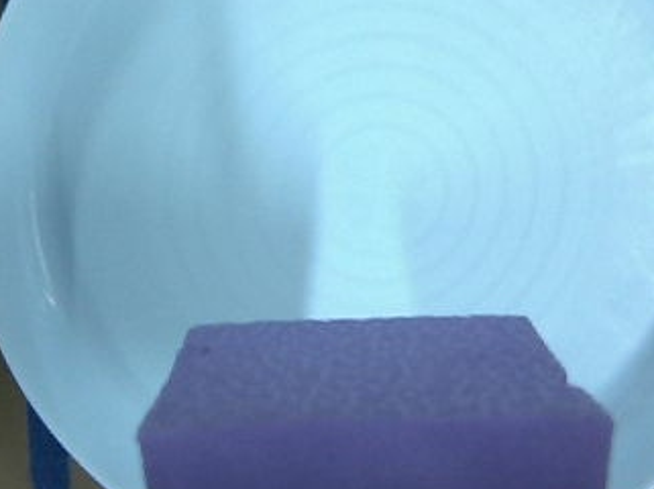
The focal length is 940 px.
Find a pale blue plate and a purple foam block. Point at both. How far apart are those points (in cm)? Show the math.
Pale blue plate: pixel (390, 117), depth ≈ 22.9 cm
Purple foam block: pixel (377, 471), depth ≈ 11.7 cm
Gap in the image plane ≈ 5.0 cm
Depth gap = 22.9 - 11.7 = 11.2 cm
Distance = √(gap in the image plane² + depth gap²) = √(5.0² + 11.2²) = 12.3 cm
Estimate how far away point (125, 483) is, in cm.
23.3
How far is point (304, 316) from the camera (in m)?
0.239
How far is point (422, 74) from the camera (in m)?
0.227
